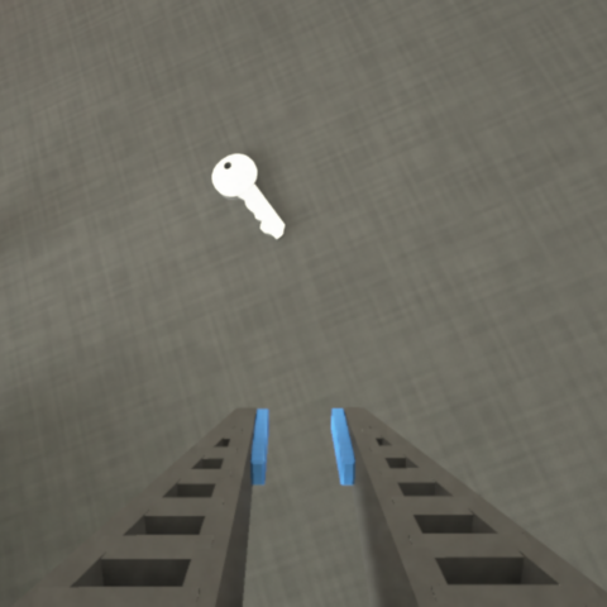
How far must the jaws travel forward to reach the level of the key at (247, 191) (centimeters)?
11.9 cm.
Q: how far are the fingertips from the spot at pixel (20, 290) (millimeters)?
171 mm.
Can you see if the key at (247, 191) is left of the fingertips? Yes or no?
Yes.
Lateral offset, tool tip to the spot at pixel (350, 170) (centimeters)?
Right 2.4 cm.
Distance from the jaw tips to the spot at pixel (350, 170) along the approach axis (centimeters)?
11.8 cm.
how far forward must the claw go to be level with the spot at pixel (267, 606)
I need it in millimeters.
43 mm.
